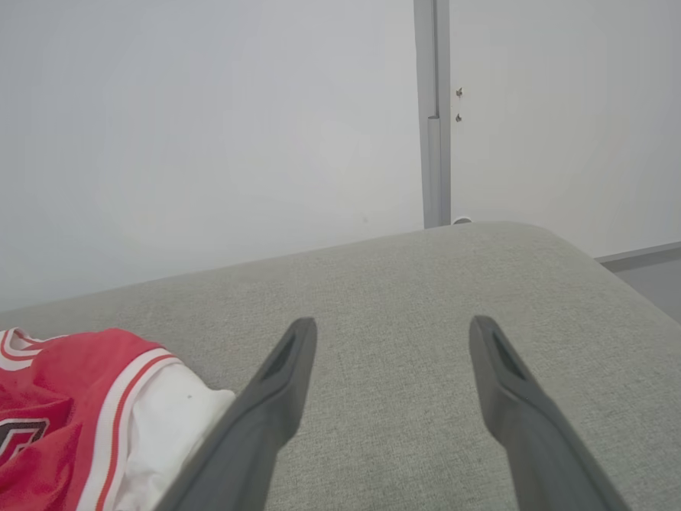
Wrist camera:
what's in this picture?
a gripper's two grey fingers point at a grey fabric-covered surface with a red and white garment at the left, and there are pale walls or panels behind.
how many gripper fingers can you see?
there are two gripper fingers in view.
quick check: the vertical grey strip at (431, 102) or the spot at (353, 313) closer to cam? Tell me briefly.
Should be the spot at (353, 313).
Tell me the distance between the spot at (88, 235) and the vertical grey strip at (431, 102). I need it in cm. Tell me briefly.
Just about 54.0 centimetres.
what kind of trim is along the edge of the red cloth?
white bands with a red stripe
